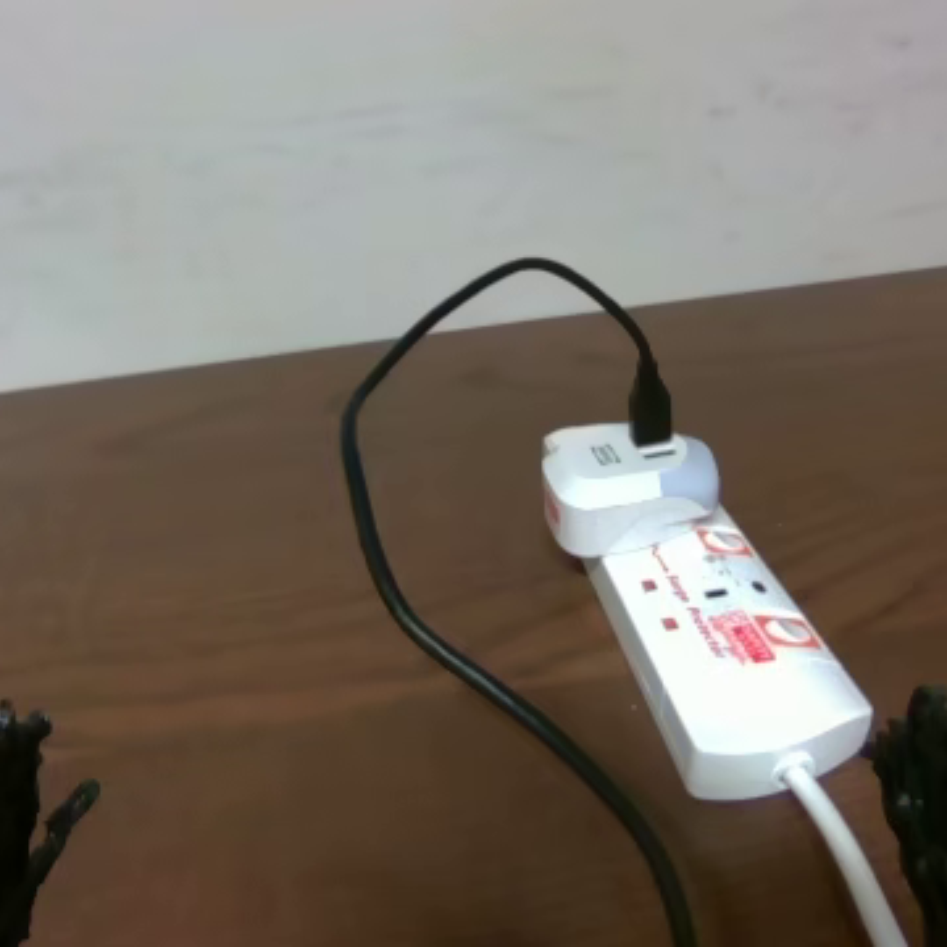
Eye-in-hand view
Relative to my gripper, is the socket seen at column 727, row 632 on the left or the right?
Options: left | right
right
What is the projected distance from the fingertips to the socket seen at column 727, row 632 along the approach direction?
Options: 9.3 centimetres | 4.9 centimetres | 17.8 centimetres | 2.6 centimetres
17.8 centimetres
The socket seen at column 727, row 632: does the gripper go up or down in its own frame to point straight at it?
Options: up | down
down
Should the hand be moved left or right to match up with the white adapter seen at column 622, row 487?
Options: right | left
right
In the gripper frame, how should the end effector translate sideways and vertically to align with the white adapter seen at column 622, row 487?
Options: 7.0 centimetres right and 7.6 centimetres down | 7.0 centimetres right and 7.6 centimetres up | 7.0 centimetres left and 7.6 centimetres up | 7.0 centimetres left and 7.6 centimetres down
7.0 centimetres right and 7.6 centimetres down
